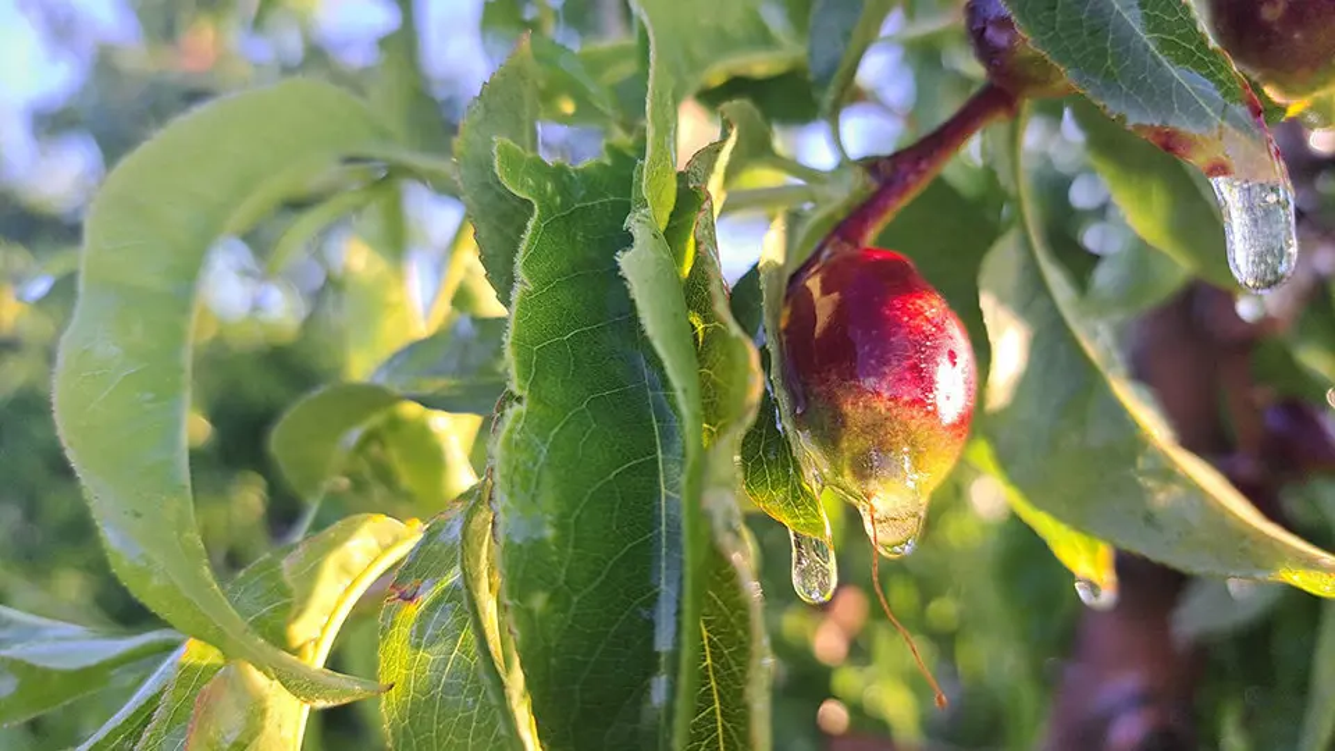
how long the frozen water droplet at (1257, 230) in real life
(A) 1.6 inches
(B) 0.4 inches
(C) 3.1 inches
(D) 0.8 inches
(B) 0.4 inches

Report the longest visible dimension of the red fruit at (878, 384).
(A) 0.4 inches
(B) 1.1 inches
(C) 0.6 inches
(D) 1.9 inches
(B) 1.1 inches

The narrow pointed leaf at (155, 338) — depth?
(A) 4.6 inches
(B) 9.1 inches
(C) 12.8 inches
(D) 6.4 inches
(D) 6.4 inches

